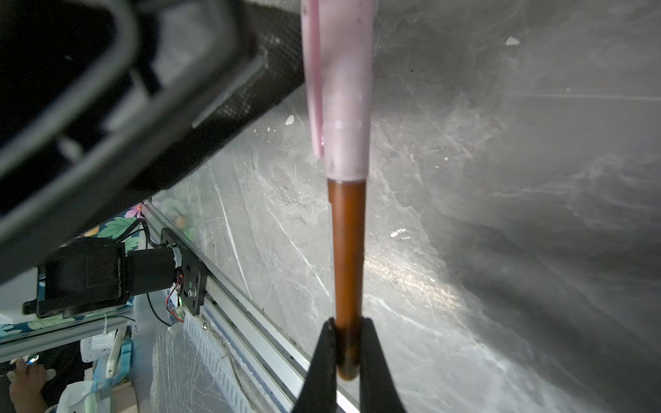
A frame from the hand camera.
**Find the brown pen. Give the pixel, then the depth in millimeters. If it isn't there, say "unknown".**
(347, 257), 73 millimeters

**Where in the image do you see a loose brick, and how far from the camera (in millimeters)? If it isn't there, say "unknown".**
unknown

